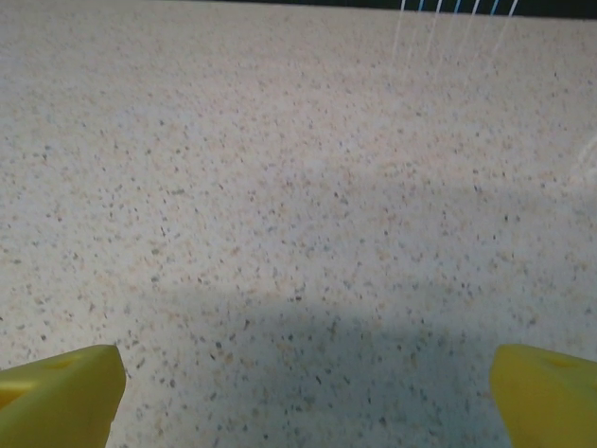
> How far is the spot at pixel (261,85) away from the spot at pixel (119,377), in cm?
About 25.9cm.
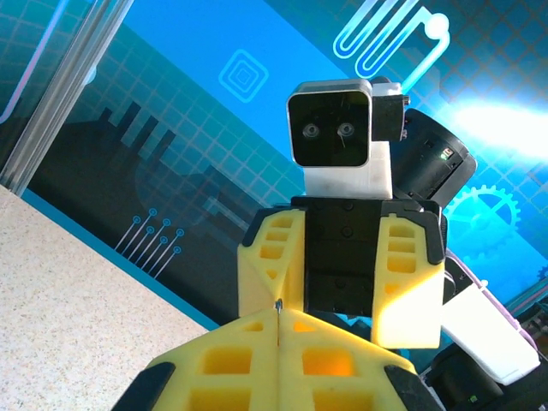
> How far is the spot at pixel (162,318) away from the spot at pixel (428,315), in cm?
About 66.2cm.
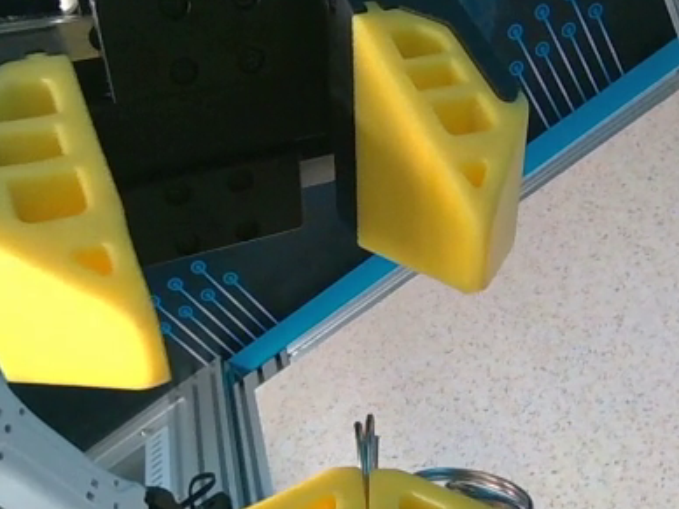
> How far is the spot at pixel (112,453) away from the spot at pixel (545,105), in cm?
About 72.1cm.
